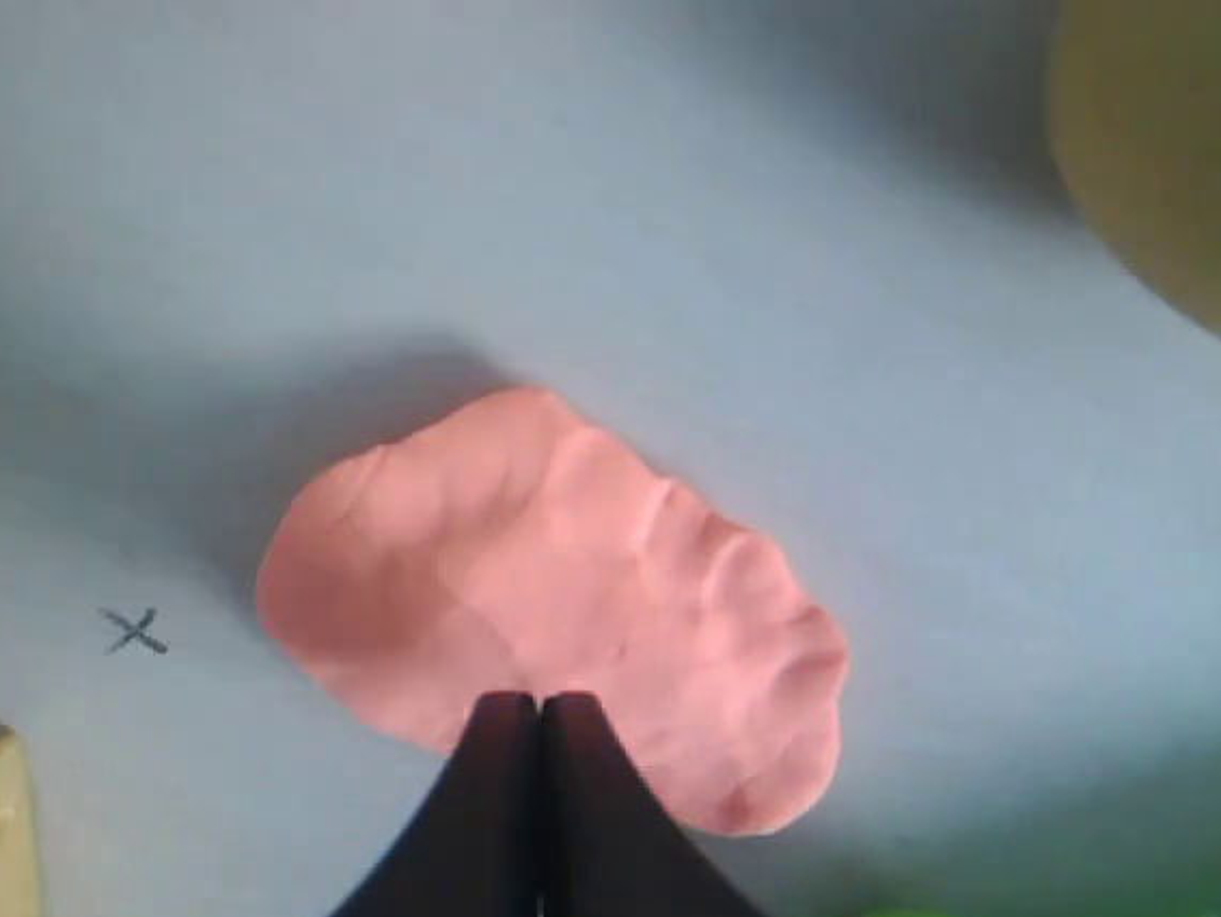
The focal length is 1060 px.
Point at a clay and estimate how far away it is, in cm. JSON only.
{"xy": [492, 551], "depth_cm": 13.8}
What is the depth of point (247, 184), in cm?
13.9
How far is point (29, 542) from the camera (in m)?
0.151
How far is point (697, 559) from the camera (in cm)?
14.2
